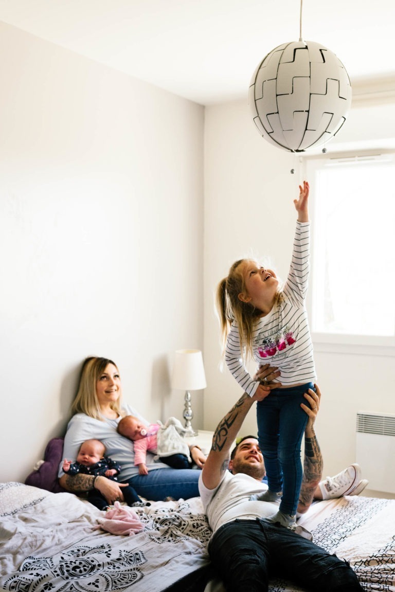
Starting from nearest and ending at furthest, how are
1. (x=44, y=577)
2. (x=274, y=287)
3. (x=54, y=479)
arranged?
(x=44, y=577) < (x=274, y=287) < (x=54, y=479)

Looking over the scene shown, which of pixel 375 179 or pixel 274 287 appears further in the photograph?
pixel 375 179

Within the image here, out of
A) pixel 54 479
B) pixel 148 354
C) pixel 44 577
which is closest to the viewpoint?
pixel 44 577

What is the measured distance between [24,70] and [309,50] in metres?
1.75

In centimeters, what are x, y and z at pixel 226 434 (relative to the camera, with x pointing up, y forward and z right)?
(-57, 247, 12)

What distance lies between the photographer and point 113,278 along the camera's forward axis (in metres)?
3.65

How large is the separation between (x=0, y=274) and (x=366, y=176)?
8.33 ft

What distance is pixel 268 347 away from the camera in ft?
7.63

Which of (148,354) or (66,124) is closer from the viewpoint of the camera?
(66,124)

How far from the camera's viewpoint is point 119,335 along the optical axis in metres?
3.71

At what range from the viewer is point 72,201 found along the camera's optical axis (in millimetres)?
3326

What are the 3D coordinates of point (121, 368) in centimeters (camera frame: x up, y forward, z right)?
(-45, 373, -48)

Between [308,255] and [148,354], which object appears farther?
[148,354]

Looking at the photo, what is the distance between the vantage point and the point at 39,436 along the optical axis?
3.13m

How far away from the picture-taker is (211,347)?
4.60m

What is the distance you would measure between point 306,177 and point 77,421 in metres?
2.27

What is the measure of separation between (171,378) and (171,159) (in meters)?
1.54

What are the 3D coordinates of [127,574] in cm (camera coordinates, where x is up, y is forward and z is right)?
(-92, 197, -23)

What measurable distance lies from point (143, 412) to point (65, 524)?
1495mm

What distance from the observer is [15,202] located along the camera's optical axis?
2963mm

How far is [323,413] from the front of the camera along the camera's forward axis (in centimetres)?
412

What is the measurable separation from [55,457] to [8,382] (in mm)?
468

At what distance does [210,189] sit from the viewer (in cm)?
455
